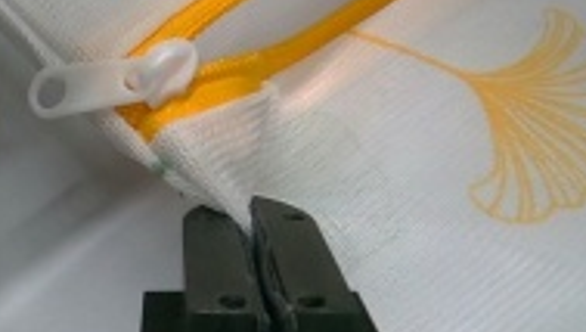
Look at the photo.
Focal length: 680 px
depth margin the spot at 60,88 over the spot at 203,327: 3cm
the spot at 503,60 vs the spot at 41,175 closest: the spot at 41,175
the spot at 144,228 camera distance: 12cm
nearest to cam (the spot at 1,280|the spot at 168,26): the spot at 1,280
